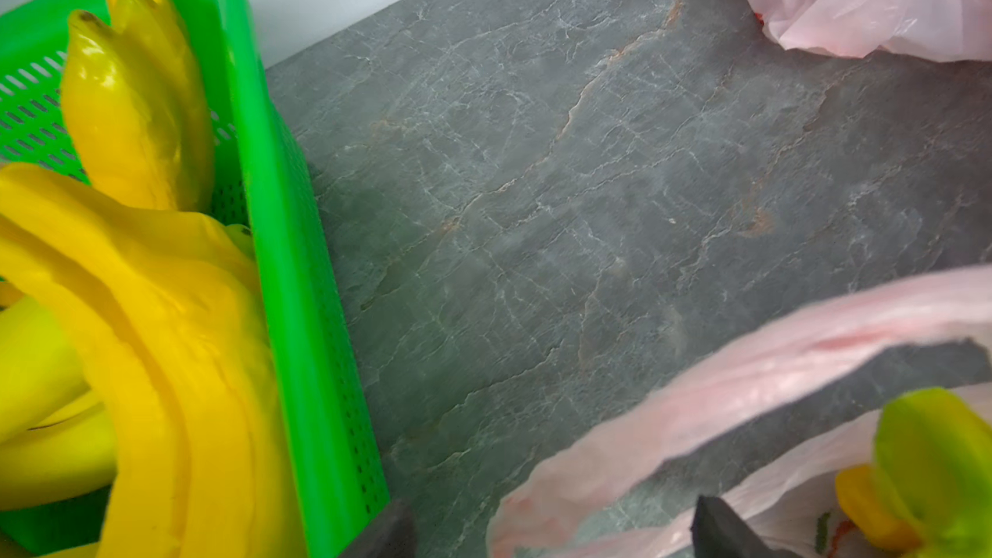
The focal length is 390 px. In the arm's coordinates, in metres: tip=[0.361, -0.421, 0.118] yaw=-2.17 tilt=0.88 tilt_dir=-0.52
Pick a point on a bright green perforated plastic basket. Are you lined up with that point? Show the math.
Bright green perforated plastic basket: pixel (264, 188)
Where the gripper would land, going straight down: (567, 501)
Gap right in the image: about -0.101 m
Gap up in the image: about 0.100 m
Image right, in the arm's axes = (cos(yaw), sin(yaw)) = (cos(-2.17), sin(-2.17)) = (-0.564, -0.826)
Image up, in the arm's axes = (-sin(yaw), cos(yaw)) = (0.826, -0.564)
Move = gap right * image right + gap up * image up = -0.101 * (-0.564, -0.826) + 0.100 * (0.826, -0.564) = (0.140, 0.027) m
New position = tip + move = (0.361, -0.421) + (0.140, 0.027) = (0.501, -0.394) m
Length of the move = sqrt(0.140^2 + 0.027^2) = 0.143 m
Lined up (within 0.02 m)? 0.143 >= 0.02, so no
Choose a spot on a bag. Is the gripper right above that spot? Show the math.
Bag: pixel (945, 9)
Where the gripper would land, going straight down: (567, 501)
Gap right in the image: about 0.201 m
Gap up in the image: about 0.212 m
Image right, in the arm's axes = (cos(yaw), sin(yaw)) = (cos(-2.17), sin(-2.17)) = (-0.564, -0.826)
Image up, in the arm's axes = (-sin(yaw), cos(yaw)) = (0.826, -0.564)
Move = gap right * image right + gap up * image up = 0.201 * (-0.564, -0.826) + 0.212 * (0.826, -0.564) = (0.062, -0.286) m
New position = tip + move = (0.361, -0.421) + (0.062, -0.286) = (0.423, -0.707) m
Length of the move = sqrt(0.062^2 + (-0.286)^2) = 0.293 m
Lined up (within 0.02 m)? 0.293 >= 0.02, so no
